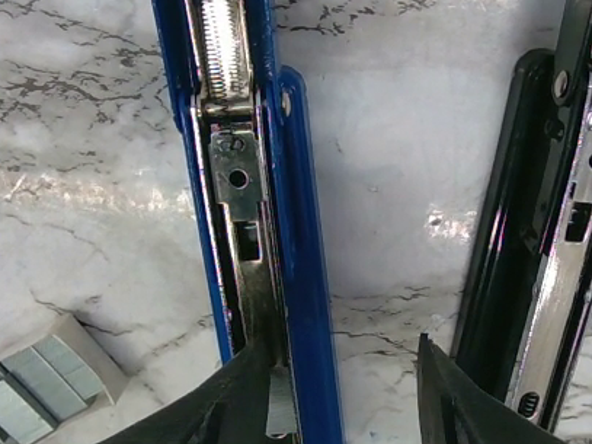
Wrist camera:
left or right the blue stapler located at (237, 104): left
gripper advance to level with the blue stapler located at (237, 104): 3.0 cm
